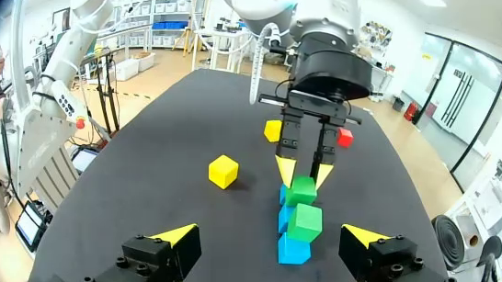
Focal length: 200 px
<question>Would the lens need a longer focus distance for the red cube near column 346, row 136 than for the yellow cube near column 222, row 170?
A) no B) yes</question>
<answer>B</answer>
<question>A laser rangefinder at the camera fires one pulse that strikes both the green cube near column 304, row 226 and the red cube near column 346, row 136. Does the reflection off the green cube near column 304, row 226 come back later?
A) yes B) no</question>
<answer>B</answer>
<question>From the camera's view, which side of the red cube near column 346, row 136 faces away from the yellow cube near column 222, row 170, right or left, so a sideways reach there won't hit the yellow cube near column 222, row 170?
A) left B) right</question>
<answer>B</answer>
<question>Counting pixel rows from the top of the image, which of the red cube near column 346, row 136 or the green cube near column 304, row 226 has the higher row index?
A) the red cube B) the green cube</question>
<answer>B</answer>
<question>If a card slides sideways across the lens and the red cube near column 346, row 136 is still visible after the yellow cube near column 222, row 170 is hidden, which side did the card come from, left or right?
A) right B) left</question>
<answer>B</answer>
